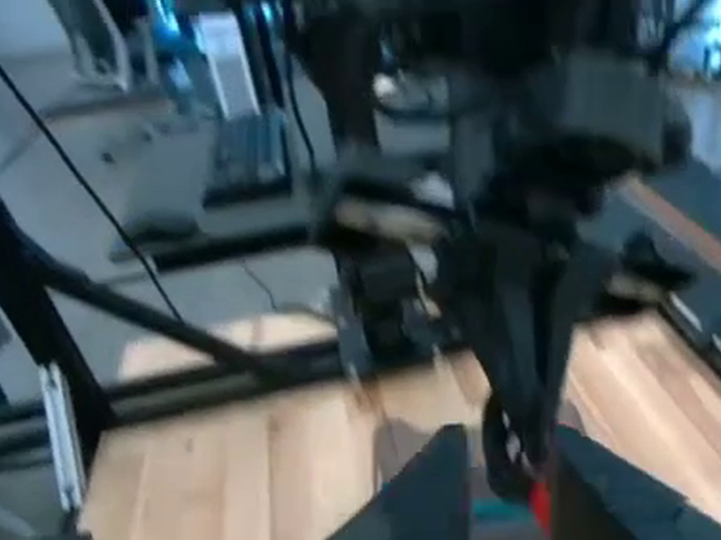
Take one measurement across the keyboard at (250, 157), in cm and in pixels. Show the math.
Real span ≈ 14.2 cm
Endpoints: (210, 164), (286, 152)
Apparent span = √((286 − 210)² + (164 − 152)²) = 77 px
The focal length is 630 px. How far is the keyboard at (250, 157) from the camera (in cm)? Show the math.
Depth = focal length × real span ÷ apparent span = 630 × 14.2 ÷ 77 = 116.2 cm
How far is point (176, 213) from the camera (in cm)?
102.1
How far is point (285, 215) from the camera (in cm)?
103.6
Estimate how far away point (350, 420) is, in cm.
72.7
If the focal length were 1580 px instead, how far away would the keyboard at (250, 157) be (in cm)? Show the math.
Depth = focal length × real span ÷ apparent span = 1580 × 14.2 ÷ 77 = 291.4 cm
